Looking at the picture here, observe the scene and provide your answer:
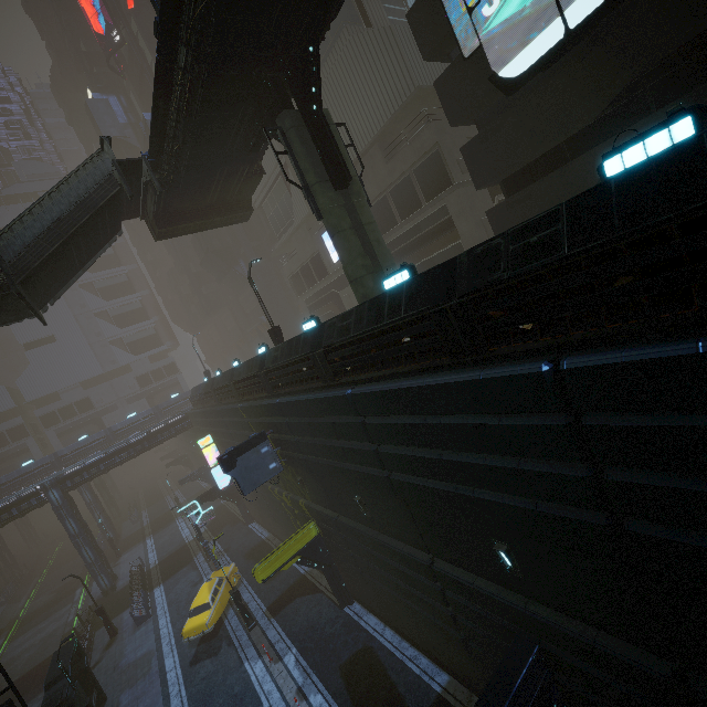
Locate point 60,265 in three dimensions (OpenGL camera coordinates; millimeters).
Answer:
(-13048, 3907, -15727)

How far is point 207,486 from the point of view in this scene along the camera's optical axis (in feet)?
173

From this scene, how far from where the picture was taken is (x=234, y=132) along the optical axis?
15.3 metres

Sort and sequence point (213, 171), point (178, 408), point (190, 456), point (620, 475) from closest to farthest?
point (620, 475) < point (213, 171) < point (178, 408) < point (190, 456)

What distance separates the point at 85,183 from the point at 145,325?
65.7m

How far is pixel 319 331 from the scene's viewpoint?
12539 mm

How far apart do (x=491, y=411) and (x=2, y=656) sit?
5154cm

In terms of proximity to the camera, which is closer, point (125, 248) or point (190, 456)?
point (190, 456)

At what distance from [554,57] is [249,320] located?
158 feet

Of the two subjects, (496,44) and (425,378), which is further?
(496,44)

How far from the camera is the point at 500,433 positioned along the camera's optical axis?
669 centimetres

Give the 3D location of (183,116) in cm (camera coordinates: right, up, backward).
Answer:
(-639, 893, -1333)

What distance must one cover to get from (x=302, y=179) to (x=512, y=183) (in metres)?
9.89

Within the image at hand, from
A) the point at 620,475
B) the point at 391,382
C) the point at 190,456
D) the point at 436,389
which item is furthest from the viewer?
the point at 190,456

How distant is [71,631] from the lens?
3027 cm

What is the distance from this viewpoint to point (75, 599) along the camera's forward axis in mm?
36000

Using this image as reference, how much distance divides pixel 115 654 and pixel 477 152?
37.0 metres

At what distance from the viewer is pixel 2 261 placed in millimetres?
12719

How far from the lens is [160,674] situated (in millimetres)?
20172

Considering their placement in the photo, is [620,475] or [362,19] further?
[362,19]

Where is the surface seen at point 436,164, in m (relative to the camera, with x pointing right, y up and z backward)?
(5.17, 11.75, -21.92)

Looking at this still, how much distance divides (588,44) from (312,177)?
9.87 metres

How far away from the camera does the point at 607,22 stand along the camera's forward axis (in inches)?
468
